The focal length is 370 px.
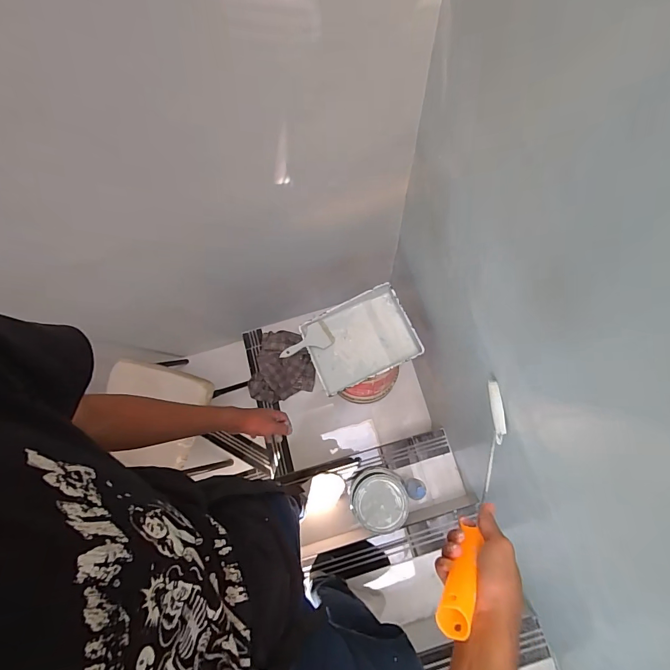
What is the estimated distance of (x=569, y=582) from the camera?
101.4 centimetres

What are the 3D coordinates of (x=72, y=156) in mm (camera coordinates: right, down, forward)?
(-742, -504, 1108)

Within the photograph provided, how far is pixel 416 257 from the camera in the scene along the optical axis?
1500 mm

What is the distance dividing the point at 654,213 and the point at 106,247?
1.450 m

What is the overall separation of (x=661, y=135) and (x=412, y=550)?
4.098ft

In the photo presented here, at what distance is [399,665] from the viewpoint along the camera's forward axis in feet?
2.206

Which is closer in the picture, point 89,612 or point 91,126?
point 89,612

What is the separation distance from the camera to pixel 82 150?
1.097 meters

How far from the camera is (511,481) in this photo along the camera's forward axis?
1.171 meters

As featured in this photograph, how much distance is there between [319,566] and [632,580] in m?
0.871

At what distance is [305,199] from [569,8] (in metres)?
0.667

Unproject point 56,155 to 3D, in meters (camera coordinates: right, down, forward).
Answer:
(-0.770, -0.498, 1.089)

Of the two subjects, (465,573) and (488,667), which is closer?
(488,667)

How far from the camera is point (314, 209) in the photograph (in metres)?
1.069

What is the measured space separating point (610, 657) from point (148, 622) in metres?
1.172

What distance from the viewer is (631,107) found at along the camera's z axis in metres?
0.574

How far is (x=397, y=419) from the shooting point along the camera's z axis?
6.240 ft

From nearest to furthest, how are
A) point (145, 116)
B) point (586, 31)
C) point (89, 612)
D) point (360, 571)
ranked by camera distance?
point (89, 612) → point (586, 31) → point (145, 116) → point (360, 571)

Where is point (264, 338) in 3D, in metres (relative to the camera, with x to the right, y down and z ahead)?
(-0.342, 0.018, 1.871)

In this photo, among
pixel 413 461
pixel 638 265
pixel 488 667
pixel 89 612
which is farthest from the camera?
pixel 413 461

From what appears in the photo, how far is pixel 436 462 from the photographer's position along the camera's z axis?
4.903 feet

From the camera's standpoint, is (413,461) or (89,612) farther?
(413,461)

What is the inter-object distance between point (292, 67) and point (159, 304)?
1.052 metres
